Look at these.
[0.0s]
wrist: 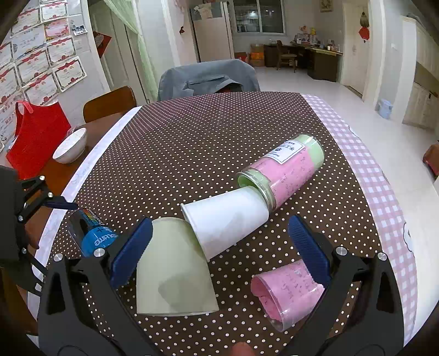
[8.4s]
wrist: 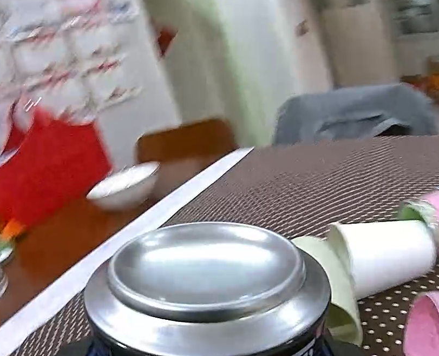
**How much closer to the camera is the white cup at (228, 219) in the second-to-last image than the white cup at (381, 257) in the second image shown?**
0.072 m.

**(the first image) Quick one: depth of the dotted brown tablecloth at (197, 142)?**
0.368 m.

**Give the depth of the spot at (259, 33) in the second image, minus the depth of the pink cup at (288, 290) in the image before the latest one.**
2.247 m.

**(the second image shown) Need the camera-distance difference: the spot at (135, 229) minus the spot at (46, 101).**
-0.584 m.

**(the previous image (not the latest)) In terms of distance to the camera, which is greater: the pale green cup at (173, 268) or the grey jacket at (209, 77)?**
The grey jacket.

